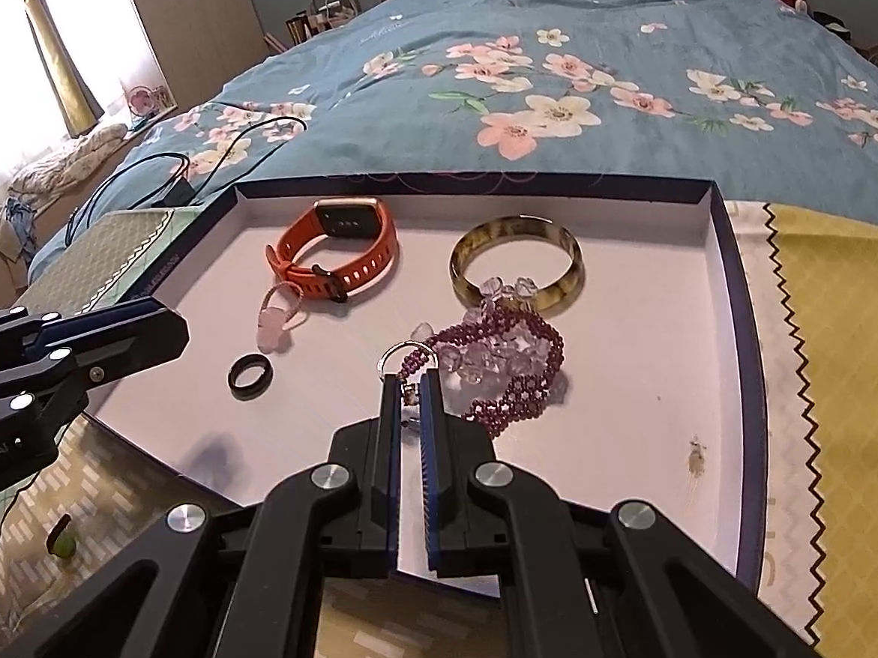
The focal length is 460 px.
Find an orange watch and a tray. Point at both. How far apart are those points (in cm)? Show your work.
Orange watch: at (330, 217), depth ≈ 25.7 cm
Tray: at (663, 366), depth ≈ 15.3 cm
Offset across the image ≈ 15.6 cm
Depth offset = 25.7 - 15.3 = 10.4 cm
Straight-line distance = √(offset across the image² + depth offset²) = √(15.6² + 10.4²) = 18.7 cm
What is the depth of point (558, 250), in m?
0.21
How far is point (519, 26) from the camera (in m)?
0.75
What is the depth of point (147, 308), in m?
0.15
